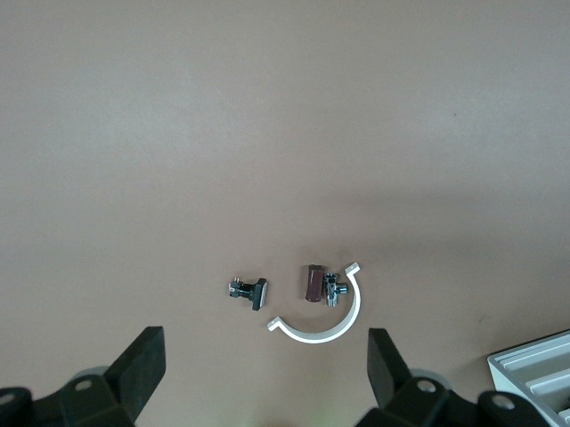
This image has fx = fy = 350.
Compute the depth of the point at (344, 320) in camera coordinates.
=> 63.9 cm
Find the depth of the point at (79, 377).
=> 10.8 cm
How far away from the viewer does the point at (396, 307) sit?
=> 64.4 cm
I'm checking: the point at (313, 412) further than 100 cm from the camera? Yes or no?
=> no
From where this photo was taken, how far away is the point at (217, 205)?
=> 60.3 cm
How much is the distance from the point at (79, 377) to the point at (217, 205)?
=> 50.3 cm
